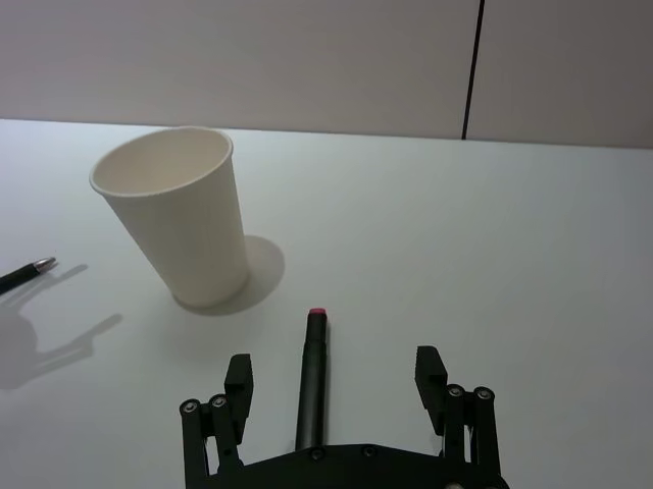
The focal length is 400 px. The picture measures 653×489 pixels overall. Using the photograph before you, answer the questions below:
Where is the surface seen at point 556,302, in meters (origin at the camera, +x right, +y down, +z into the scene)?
(0.164, 0.041, 0.282)

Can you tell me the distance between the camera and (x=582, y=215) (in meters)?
0.346

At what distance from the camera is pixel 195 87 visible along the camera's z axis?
0.515 metres

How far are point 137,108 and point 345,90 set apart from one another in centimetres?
30.3

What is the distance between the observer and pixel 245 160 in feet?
1.549

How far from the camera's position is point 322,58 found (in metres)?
0.447

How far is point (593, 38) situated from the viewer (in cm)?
36.4

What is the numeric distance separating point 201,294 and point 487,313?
205mm

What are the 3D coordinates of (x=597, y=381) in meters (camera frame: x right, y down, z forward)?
(0.163, 0.082, 0.238)

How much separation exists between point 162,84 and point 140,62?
36mm

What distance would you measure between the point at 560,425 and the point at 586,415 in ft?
0.055

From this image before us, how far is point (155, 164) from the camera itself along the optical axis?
11.42 inches

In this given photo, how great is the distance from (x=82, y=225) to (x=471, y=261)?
374 mm

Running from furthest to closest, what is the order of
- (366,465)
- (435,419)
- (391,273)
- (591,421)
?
1. (391,273)
2. (591,421)
3. (435,419)
4. (366,465)

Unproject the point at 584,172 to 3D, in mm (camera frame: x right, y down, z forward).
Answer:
(254, -71, 389)

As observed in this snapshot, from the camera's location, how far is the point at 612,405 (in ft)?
0.744

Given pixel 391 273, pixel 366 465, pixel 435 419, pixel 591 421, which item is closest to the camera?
pixel 366 465

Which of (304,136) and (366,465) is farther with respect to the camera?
(304,136)

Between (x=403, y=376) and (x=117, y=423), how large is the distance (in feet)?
0.587

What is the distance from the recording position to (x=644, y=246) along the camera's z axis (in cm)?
31.3

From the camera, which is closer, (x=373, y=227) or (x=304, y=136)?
(x=373, y=227)

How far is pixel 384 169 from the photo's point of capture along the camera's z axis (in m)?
0.429

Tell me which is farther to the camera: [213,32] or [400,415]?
[213,32]
